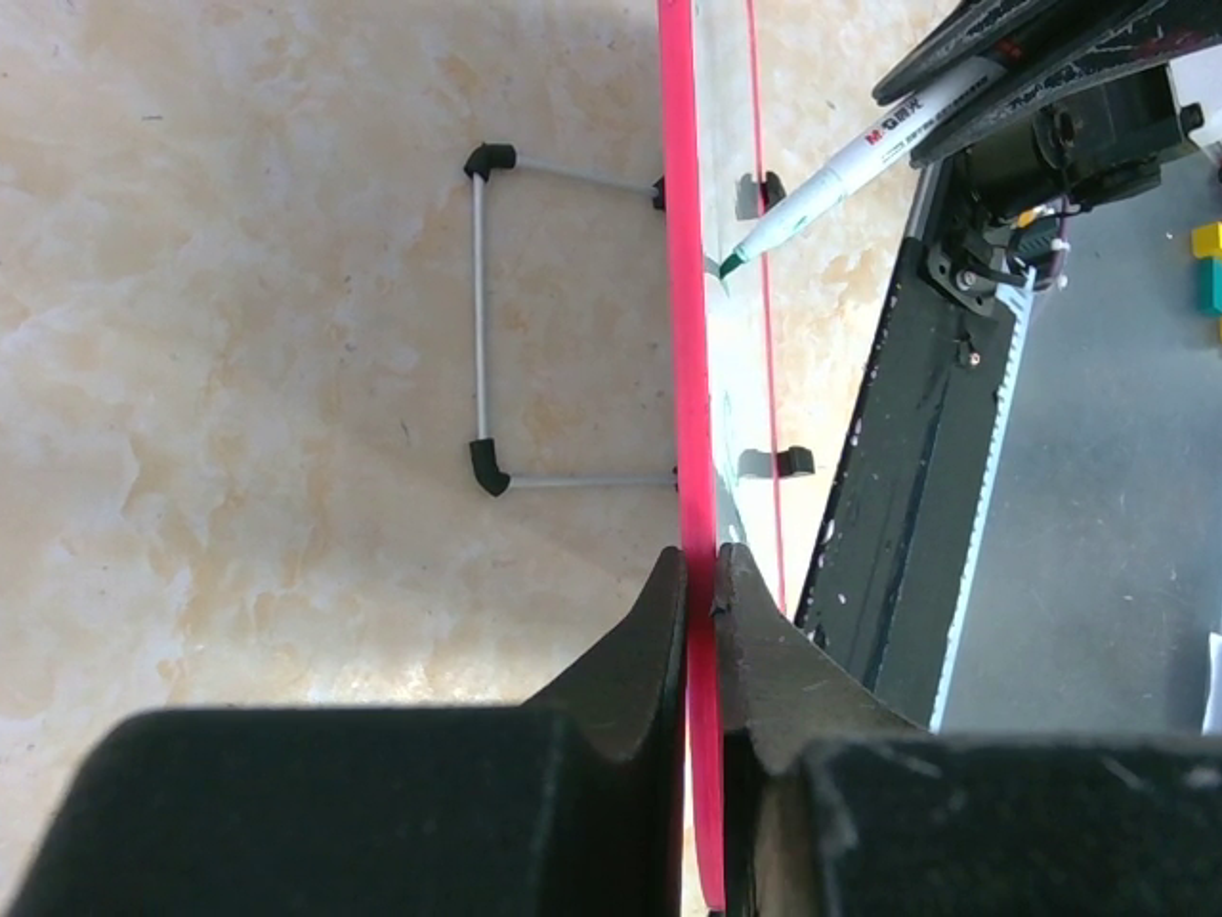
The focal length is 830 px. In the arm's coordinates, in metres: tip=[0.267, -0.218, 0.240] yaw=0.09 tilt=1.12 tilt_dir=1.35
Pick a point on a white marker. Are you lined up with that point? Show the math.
White marker: at (909, 123)
Spot straight below the gripper: (407, 579)
Error right in the image ≈ 0.051 m
Error up in the image ≈ 0.102 m
Image right, in the arm's axes = (cos(yaw), sin(yaw)) = (cos(0.09), sin(0.09)) = (0.996, 0.090)
Image up, in the arm's axes = (-sin(yaw), cos(yaw)) = (-0.090, 0.996)
Move = error right · image right + error up · image up = 0.051 · (0.996, 0.090) + 0.102 · (-0.090, 0.996) = (0.042, 0.106) m
Target = tip + move = (0.267, -0.218) + (0.042, 0.106) = (0.309, -0.112) m
Length of the move = √(0.042² + 0.106²) = 0.114 m
Lined up (within 0.02 m)? 0.114 ≥ 0.02, so no
